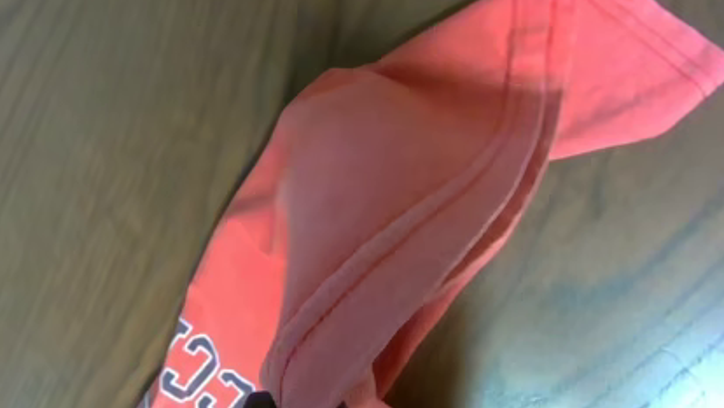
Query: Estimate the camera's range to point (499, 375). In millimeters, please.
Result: 353 millimeters.
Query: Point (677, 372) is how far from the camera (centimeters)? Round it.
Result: 33 centimeters.
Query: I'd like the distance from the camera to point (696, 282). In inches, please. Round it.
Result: 13 inches.
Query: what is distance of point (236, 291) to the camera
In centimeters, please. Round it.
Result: 38 centimeters.
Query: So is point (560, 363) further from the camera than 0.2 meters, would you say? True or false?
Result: True.
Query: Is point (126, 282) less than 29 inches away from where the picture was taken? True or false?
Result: True.
